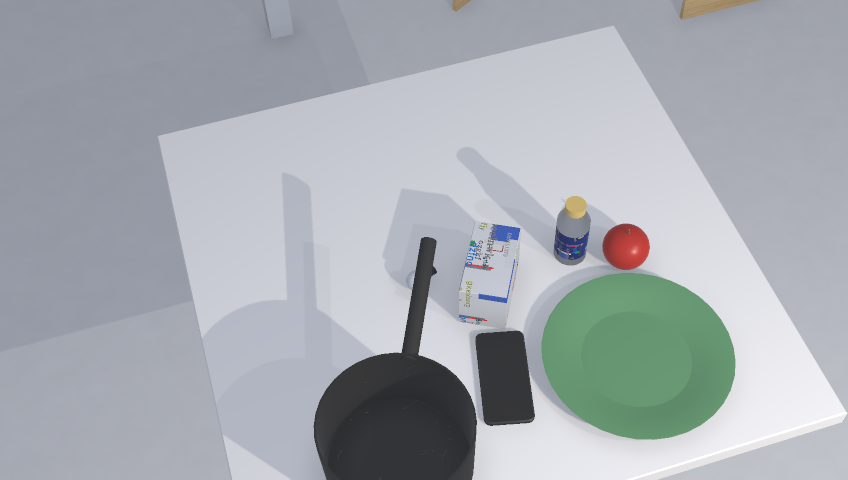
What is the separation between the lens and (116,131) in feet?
9.578

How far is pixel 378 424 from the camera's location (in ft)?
4.772

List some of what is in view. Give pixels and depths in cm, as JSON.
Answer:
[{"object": "plate", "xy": [638, 356], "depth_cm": 150.3}, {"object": "bottle", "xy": [572, 232], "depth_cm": 153.7}]

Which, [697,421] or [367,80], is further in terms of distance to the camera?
[367,80]

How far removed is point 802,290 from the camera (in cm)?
255.2

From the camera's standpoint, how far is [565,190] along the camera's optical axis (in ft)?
5.529

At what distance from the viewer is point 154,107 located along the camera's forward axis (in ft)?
9.735

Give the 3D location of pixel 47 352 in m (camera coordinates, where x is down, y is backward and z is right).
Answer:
(0.260, -2.517, -0.871)

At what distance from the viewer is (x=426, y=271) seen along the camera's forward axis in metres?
1.439

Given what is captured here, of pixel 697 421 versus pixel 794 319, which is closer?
pixel 697 421

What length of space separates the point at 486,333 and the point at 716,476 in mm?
992

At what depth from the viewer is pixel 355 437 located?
144.4 centimetres

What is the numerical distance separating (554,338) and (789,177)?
1.477 m

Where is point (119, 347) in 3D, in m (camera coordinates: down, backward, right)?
(0.249, -2.519, -0.705)

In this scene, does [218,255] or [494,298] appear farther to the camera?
[218,255]

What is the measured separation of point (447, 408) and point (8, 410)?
1.382 m

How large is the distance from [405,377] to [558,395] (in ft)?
0.678

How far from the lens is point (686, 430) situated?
4.652 feet
